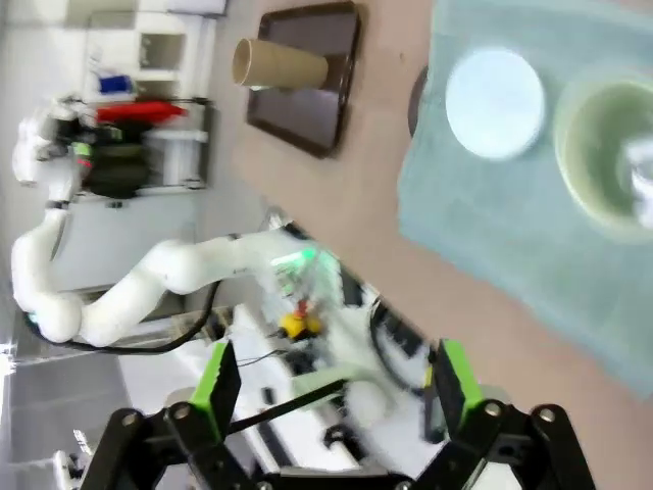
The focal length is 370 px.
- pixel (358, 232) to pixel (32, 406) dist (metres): 3.275
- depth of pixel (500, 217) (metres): 0.387
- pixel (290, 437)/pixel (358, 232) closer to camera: pixel (358, 232)
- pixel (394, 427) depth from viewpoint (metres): 0.797
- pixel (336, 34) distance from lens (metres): 0.580
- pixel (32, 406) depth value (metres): 2.222
